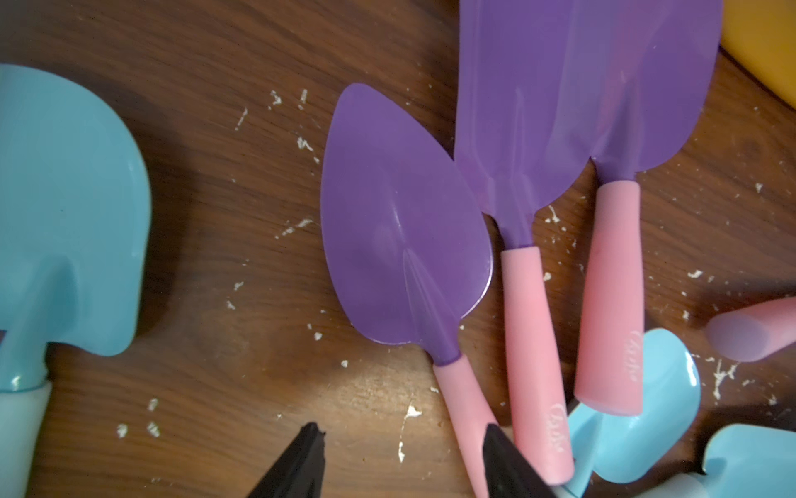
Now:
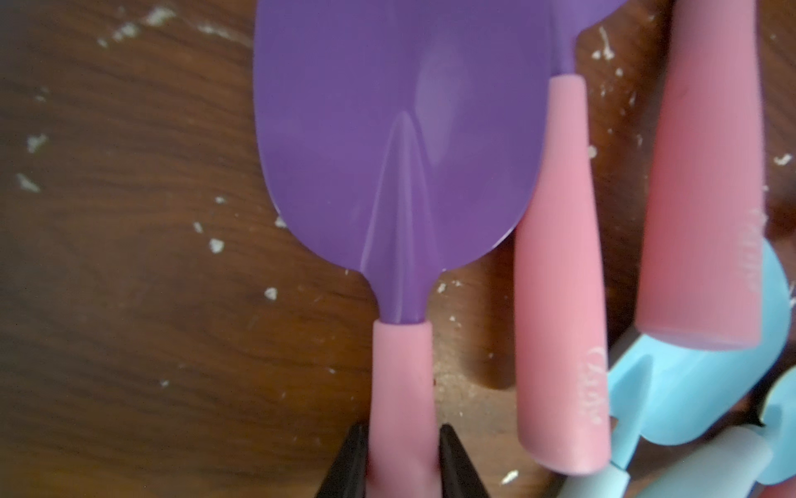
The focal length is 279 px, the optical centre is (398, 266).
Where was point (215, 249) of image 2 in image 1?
[317, 338]
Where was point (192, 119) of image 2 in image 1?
[313, 270]
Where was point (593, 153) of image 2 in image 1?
[549, 277]
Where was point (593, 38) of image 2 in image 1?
[545, 211]
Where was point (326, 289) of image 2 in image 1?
[376, 362]
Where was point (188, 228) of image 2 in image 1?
[304, 327]
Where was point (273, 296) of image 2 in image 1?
[345, 365]
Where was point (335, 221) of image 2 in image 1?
[385, 323]
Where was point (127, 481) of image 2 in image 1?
[250, 475]
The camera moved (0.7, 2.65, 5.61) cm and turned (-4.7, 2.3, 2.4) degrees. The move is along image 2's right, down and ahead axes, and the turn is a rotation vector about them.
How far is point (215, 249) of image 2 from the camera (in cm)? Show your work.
In image 1: (317, 338)
Lens distortion: small
Corrected for the turn = (317, 338) rotated by (4.7, -2.3, -2.4) degrees = (309, 318)
Shift in x = 309 - 215 = 94 px
Pixels from centre = 309 - 398 = -89 px
Depth = (focal length · move right - pixels from centre · move ahead) / shift = (279 · 0.7 - (-89) · 5.61) / 94 = (195.3 - (-499.29)) / 94 = 694.59 / 94 = 7.4 cm
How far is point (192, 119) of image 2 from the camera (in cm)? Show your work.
In image 1: (313, 270)
Lens distortion: small, but non-square pixels can throw off triangulation
Depth by eye ≈ 6.8 cm
